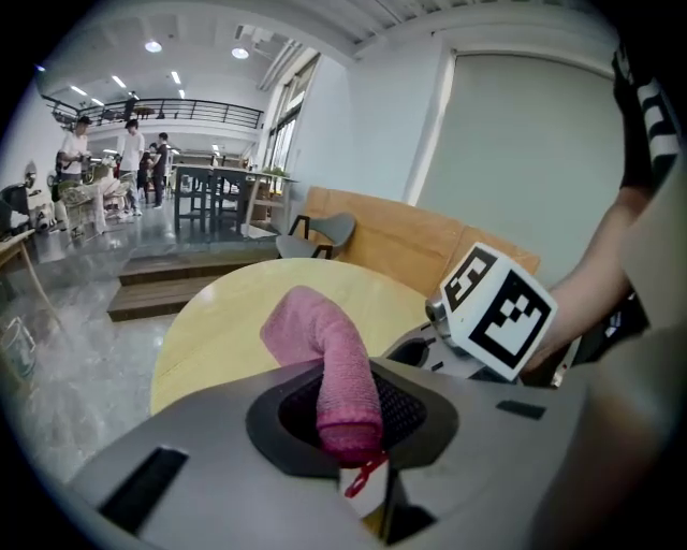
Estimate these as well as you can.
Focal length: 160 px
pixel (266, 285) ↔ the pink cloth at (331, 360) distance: 28 cm
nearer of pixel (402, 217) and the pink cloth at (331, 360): The pink cloth at (331, 360)
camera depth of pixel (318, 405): 6 cm
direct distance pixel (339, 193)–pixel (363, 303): 128 cm
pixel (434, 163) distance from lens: 95 cm
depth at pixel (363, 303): 36 cm
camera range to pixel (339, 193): 136 cm
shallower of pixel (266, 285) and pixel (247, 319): Pixel (247, 319)
